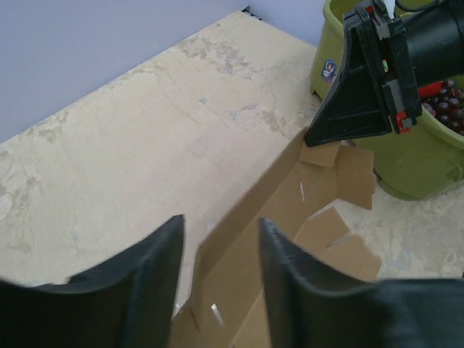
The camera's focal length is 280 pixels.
[request] left shift needed to align gripper with the cardboard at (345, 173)? Answer yes or no.
[reply] no
[request] left shift needed to align gripper with the green bin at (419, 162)? Answer yes or no.
[reply] no
[request] From this vantage point, how far off is the green bin? Roughly is fine. Don't use digits.
[reply] three hundred ninety-three millimetres
[request] How far to go forward till I'm level with the cardboard? Roughly is fine. Don't use digits.
[reply] one hundred forty-four millimetres
